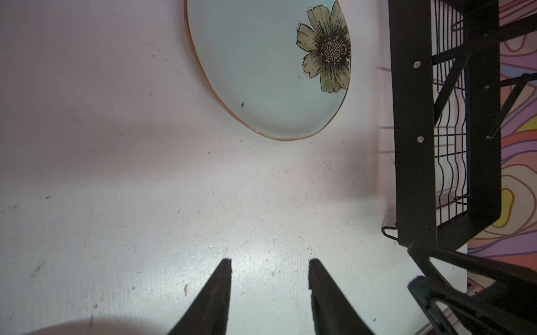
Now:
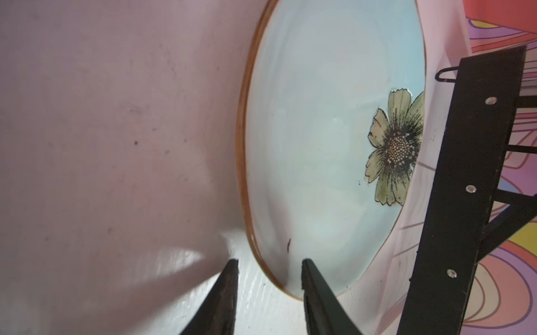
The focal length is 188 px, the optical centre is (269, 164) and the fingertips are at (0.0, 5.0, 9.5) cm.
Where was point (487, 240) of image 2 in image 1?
[439, 101]
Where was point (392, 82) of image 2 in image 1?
[306, 4]
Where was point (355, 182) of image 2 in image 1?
[295, 76]
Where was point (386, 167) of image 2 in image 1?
[326, 66]
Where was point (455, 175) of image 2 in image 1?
[404, 59]
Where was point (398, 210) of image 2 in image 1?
[343, 93]
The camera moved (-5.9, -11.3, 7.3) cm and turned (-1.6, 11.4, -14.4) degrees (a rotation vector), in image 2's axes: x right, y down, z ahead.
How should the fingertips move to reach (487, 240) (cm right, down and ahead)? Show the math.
Same point in image 1: (439, 101)
Lens distortion: small, but non-square pixels can throw off triangulation
Depth by eye: about 20.4 cm
Right of the camera: about 23.7 cm
Down from the camera: about 7.7 cm
Offset = (right, down, depth) - fingertips = (23.7, 7.7, 20.4) - (0.0, 5.0, 9.5) = (23.7, 2.7, 10.9) cm
Would closing now pinch that exact spot? no
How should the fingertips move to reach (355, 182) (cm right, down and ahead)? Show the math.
Same point in image 1: (295, 76)
Lens distortion: small
Corrected for the turn = (295, 76) rotated by (1.6, -11.4, 14.4) degrees = (279, 76)
Parallax in y = 76 - 182 = -106 px
Pixels from centre = 76 - 164 = -88 px
Depth = (focal length * move down - pixels from centre * move ahead) / parallax = (188 * (-11.3) - (-88) * 7.3) / (-106) = (-2124.4 - (-642.4)) / (-106) = -1482 / (-106) = 14.0 cm
Right of the camera = (x - centre x) * depth / focal length = (355 - 269) * 14.0 / 188 = 6.4 cm
Down from the camera = (y - centre y) * depth / focal length = (182 - 164) * 14.0 / 188 = 1.3 cm
Offset = (right, down, depth) - fingertips = (6.4, 1.3, 14.0) - (0.0, 5.0, 9.5) = (6.4, -3.7, 4.5) cm
Would closing now pinch that exact spot? no
